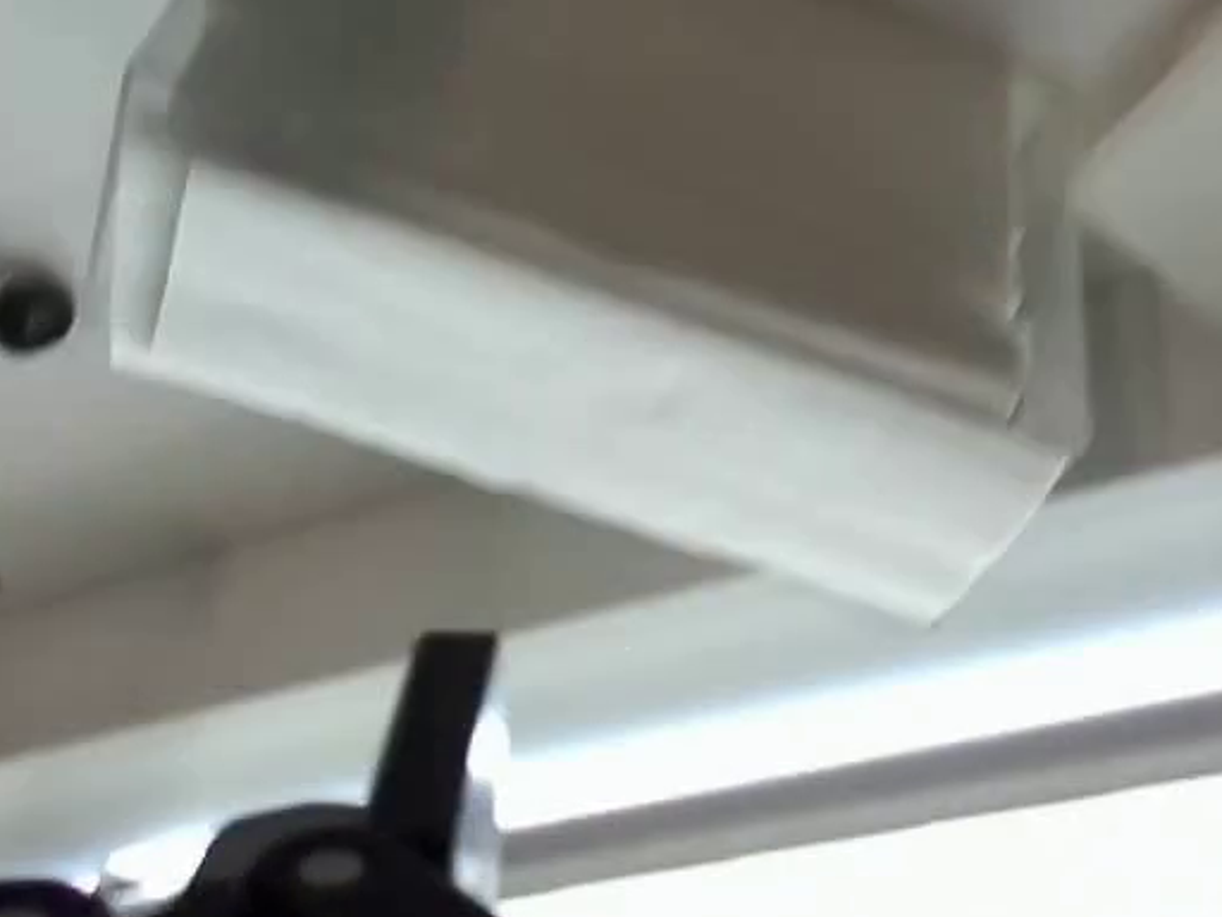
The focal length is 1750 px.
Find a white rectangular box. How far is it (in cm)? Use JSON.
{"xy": [626, 106], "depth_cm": 48.2}
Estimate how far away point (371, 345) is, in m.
0.456
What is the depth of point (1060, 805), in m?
0.636
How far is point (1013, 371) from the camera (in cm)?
46.5
